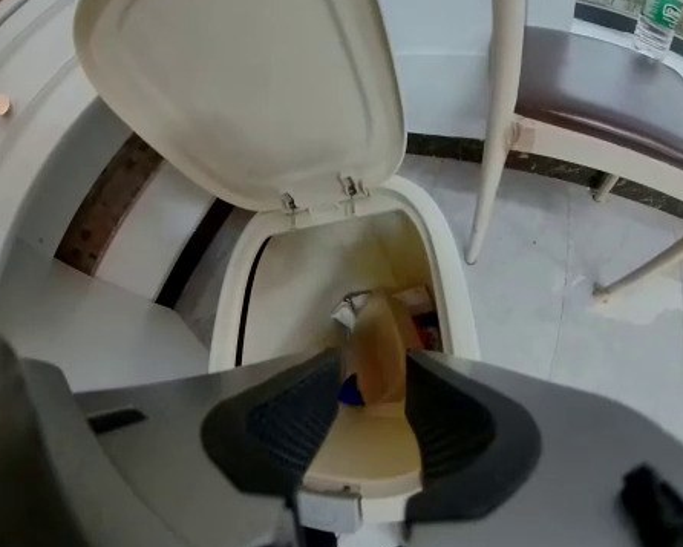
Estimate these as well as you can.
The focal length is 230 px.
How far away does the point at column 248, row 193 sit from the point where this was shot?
That's 21 cm.
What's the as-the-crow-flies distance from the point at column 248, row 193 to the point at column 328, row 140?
Best guess: 10 cm.
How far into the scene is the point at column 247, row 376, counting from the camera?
8 cm from the camera.
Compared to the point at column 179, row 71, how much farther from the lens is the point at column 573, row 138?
Approximately 4 cm.
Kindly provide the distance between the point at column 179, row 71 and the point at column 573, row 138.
I get 33 cm.
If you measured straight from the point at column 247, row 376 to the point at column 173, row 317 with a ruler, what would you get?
I'd say 96 cm.
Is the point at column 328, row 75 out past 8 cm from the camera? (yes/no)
Yes
